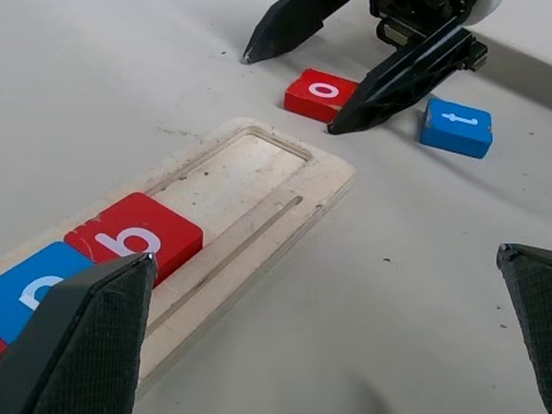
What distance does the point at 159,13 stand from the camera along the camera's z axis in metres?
0.306

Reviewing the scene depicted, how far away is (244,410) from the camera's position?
120 millimetres

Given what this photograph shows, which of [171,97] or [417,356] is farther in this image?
[171,97]

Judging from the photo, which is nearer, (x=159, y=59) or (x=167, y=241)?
(x=167, y=241)

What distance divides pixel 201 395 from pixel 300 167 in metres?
0.106

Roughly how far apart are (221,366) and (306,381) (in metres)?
0.023

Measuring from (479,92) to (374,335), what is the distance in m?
0.191

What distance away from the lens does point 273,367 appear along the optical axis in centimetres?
13.1

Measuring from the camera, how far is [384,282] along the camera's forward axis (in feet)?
0.528

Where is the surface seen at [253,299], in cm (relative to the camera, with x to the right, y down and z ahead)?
(-0.7, 2.8, 14.8)

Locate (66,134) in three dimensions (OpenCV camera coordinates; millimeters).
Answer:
(-83, -28, 198)

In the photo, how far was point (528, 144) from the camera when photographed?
0.245 meters

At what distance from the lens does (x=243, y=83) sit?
0.251 meters

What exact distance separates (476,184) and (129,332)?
0.170 m

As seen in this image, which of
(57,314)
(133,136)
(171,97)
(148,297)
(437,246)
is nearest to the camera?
(57,314)

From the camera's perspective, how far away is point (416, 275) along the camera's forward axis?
165 mm

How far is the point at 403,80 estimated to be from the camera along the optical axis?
8.90 inches

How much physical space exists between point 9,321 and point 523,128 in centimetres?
24.6

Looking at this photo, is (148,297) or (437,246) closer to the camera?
(148,297)

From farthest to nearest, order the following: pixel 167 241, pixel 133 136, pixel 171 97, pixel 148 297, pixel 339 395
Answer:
pixel 171 97
pixel 133 136
pixel 167 241
pixel 339 395
pixel 148 297

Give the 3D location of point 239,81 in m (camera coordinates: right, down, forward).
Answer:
(-0.018, -0.062, 0.253)

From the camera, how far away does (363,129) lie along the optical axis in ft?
0.765
